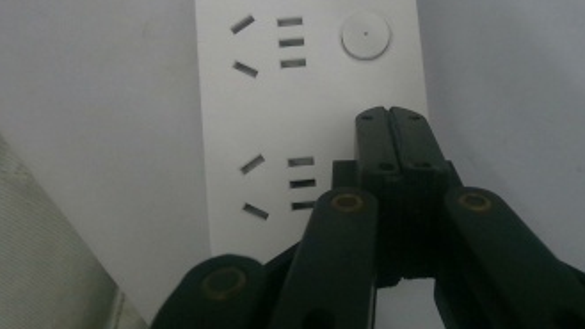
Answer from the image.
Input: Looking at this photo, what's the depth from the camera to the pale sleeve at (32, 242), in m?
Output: Maybe 0.141 m.
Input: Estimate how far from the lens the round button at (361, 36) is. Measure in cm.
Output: About 11.3 cm.
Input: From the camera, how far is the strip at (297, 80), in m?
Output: 0.114 m or so.
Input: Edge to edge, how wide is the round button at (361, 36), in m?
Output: roughly 0.014 m
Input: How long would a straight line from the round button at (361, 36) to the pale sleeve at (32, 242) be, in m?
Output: ~0.142 m
